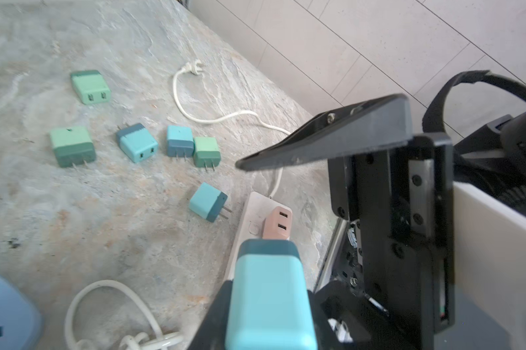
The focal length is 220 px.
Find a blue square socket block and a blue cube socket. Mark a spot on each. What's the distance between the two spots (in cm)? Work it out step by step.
Blue square socket block: at (136, 141), depth ≈ 33.1 cm
Blue cube socket: at (209, 198), depth ≈ 33.0 cm
Offset in the image plane ≈ 13.4 cm
Depth offset = 33.1 - 33.0 = 0.1 cm
Total distance = sqrt(offset in the image plane^2 + depth offset^2) = sqrt(13.4^2 + 0.1^2) = 13.4 cm
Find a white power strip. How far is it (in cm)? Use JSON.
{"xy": [260, 206], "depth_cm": 35.3}
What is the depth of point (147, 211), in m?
0.31
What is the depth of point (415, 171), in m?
0.11
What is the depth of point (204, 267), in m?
0.30
